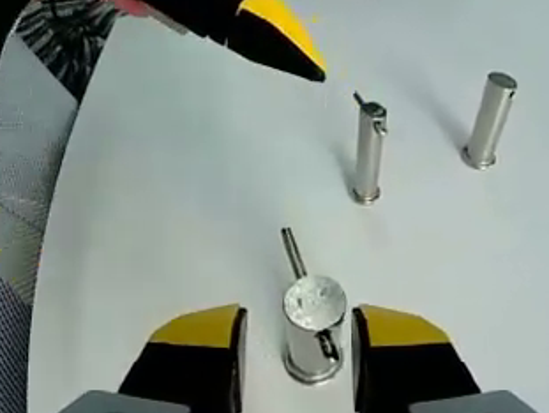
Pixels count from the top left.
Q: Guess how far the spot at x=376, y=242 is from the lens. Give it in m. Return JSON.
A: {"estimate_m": 0.201}
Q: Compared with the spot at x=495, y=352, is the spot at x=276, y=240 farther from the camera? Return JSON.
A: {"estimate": true}
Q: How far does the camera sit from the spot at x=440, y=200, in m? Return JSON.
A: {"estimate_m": 0.215}
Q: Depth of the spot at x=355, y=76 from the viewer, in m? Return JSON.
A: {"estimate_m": 0.313}
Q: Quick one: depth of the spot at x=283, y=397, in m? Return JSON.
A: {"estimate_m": 0.151}
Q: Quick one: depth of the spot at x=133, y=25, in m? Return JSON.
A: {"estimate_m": 0.454}
